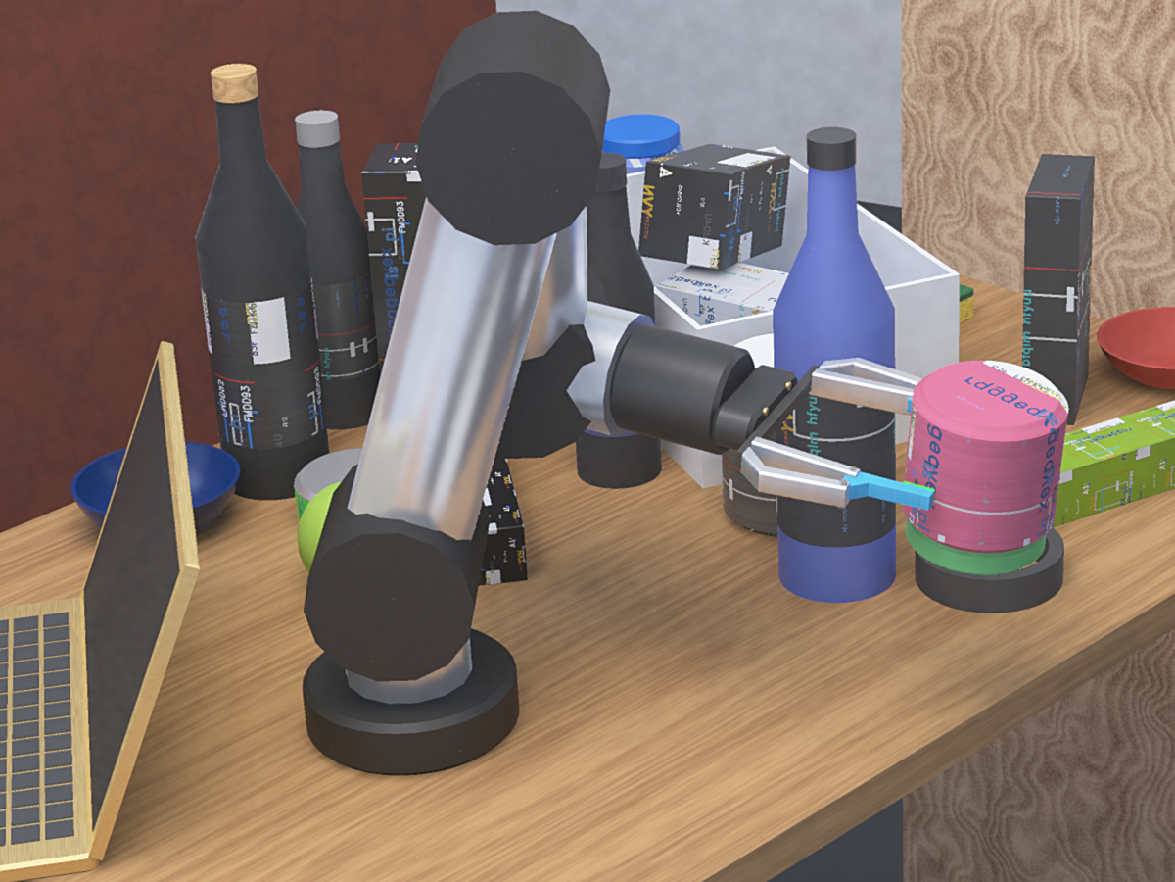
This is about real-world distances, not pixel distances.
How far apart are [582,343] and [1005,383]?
0.246 meters

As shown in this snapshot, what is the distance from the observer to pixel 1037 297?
6.426 feet

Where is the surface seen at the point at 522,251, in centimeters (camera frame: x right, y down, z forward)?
(-3.5, -10.2, 150.7)

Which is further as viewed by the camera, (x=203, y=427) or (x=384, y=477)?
(x=203, y=427)

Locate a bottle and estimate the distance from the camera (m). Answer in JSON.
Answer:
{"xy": [258, 304], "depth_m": 1.888}

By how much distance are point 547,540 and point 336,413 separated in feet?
0.807

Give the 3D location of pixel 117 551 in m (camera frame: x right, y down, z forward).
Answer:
(-0.287, 0.067, 1.706)

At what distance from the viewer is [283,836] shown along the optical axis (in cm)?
157.1

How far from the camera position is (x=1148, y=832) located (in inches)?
101.33

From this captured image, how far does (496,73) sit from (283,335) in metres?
0.504

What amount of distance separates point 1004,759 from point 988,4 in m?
0.744

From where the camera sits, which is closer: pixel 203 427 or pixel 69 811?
pixel 69 811

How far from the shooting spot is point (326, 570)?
1573mm

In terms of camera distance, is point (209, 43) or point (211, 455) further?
point (209, 43)

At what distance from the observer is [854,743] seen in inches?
64.12

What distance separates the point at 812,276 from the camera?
5.584 ft

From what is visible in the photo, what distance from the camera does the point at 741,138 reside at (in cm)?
502.6

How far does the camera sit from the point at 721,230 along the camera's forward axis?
6.664ft
